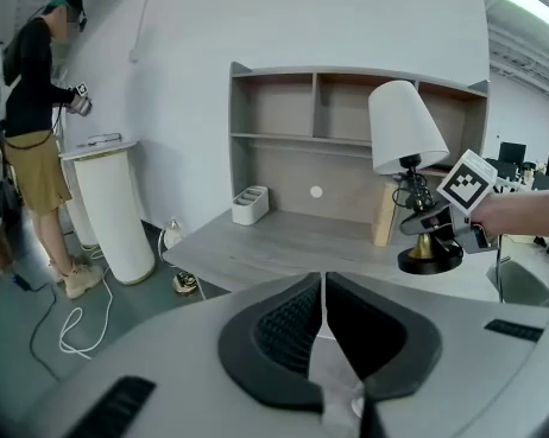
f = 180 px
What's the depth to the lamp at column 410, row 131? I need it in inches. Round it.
9 inches.

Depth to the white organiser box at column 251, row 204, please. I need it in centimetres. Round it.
It's roughly 70 centimetres from the lens.

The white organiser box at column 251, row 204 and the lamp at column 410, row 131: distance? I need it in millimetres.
Close to 581 millimetres.

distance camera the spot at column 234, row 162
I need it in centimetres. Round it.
Approximately 70 centimetres.

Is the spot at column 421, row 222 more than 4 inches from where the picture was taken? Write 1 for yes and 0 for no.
1

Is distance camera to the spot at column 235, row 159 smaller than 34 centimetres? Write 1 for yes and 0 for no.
0

